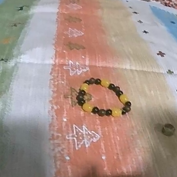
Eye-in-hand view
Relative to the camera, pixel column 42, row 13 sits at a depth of 49 centimeters.
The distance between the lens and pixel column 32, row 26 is 43 centimeters.
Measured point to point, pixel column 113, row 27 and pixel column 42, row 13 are 19 centimeters apart.
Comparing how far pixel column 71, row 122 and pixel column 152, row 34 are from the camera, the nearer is pixel column 71, row 122.
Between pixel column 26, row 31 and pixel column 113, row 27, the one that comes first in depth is pixel column 26, row 31.
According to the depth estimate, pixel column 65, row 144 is 23 centimeters from the camera.
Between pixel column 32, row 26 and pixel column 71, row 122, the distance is 29 centimeters.
